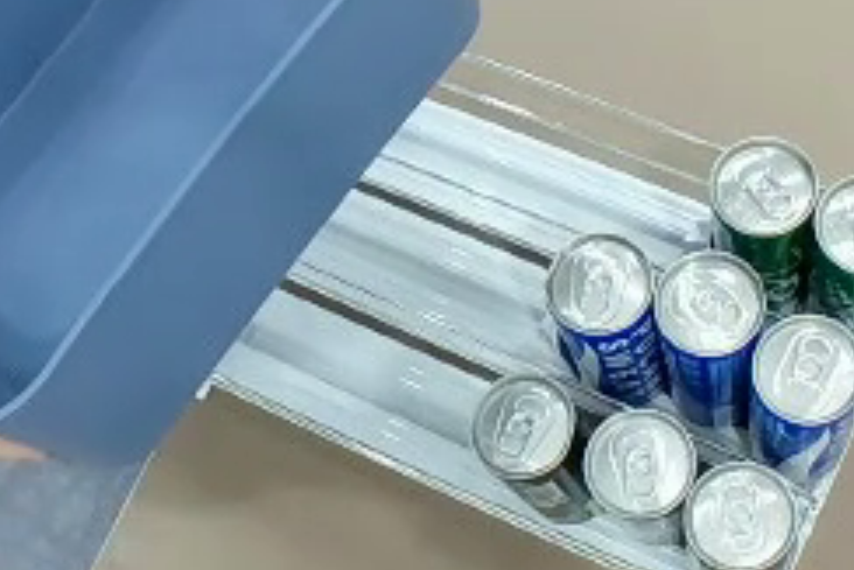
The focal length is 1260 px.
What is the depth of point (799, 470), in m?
0.639
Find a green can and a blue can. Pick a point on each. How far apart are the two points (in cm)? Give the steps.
Green can: pixel (761, 180), depth ≈ 58.6 cm
Blue can: pixel (596, 285), depth ≈ 58.5 cm
Gap across the image ≈ 9.4 cm
Depth gap = 58.6 − 58.5 = 0.1 cm
Total distance = √(gap across the image² + depth gap²) = √(9.4² + 0.1²) = 9.4 cm
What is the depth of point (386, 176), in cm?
76.8
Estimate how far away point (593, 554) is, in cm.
68.5
